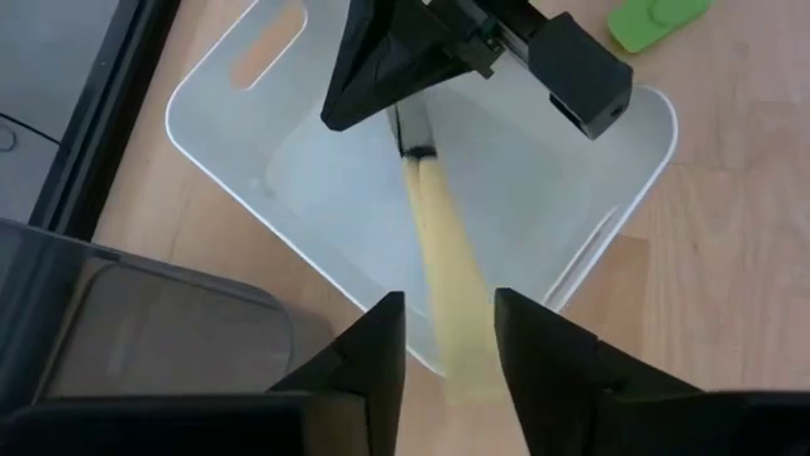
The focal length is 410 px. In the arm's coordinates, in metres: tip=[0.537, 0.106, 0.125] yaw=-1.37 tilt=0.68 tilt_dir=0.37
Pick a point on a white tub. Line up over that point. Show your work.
White tub: at (203, 127)
Where the gripper would land: (458, 335)
Offset right in the image ≈ -0.124 m
Offset up in the image ≈ 0.101 m
Image right, in the arm's axes = (cos(yaw), sin(yaw)) = (cos(-1.37), sin(-1.37)) = (0.199, -0.980)
Image up, in the arm's axes = (-sin(yaw), cos(yaw)) = (0.980, 0.199)
Move = offset right · image right + offset up · image up = -0.124 · (0.199, -0.980) + 0.101 · (0.980, 0.199) = (0.074, 0.142) m
New position = tip + move = (0.537, 0.106) + (0.074, 0.142) = (0.611, 0.248) m
Length of the move = √(0.074² + 0.142²) = 0.160 m
Lined up before moving (within 0.02 m)? 0.160 ≥ 0.02, so no
